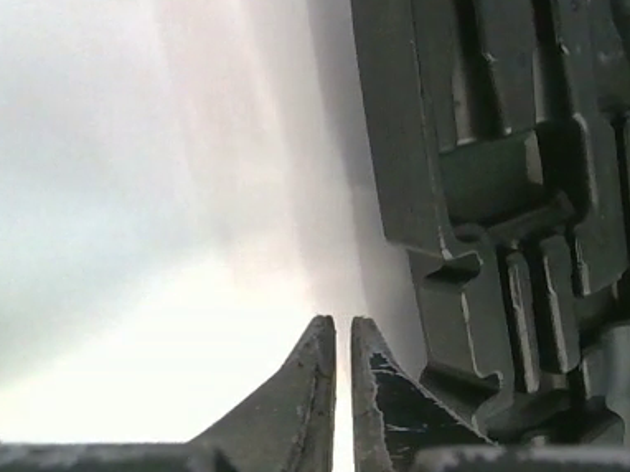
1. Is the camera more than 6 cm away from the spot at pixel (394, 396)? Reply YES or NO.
YES
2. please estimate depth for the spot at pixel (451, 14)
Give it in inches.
6.5
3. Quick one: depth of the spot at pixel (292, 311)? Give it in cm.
19.4
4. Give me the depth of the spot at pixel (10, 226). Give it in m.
0.163
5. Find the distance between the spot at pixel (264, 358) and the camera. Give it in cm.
19.2
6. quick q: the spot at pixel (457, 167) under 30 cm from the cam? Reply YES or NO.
YES
